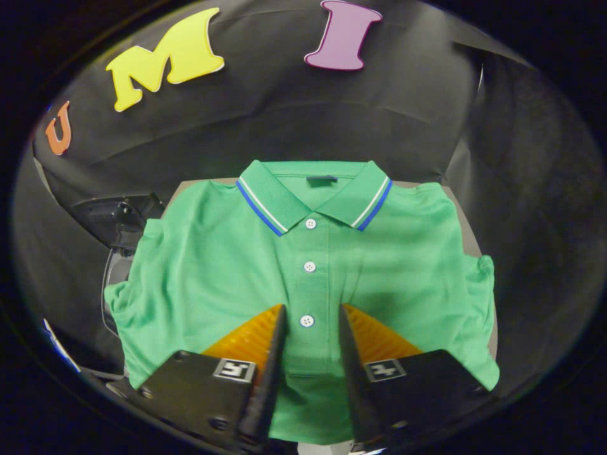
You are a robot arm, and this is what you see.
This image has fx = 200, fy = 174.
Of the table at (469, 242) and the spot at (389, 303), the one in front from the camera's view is the spot at (389, 303).
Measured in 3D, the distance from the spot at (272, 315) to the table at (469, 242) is 19.0 cm.
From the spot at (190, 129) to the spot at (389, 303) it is 62.9 cm.
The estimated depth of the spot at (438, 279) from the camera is 11.9 cm.
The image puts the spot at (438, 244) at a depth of 13.4 cm.
